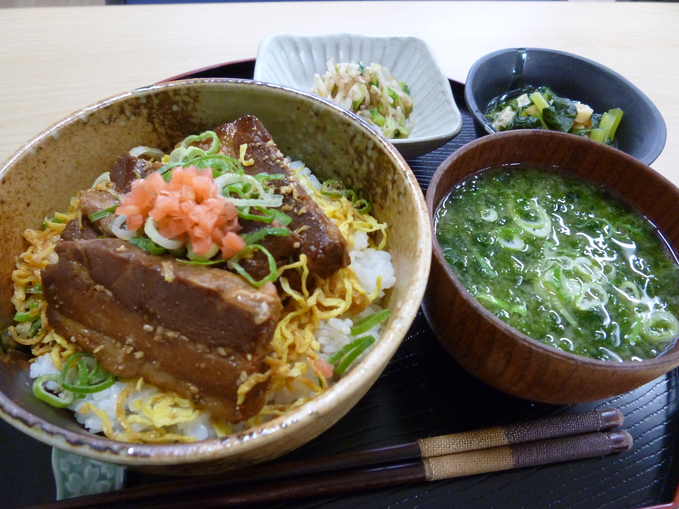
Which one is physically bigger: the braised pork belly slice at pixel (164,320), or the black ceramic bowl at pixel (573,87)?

black ceramic bowl

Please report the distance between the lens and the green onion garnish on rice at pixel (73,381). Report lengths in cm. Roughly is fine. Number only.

15

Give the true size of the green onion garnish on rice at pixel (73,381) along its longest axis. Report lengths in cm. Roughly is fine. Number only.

2

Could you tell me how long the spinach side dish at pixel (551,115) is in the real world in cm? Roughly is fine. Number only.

7

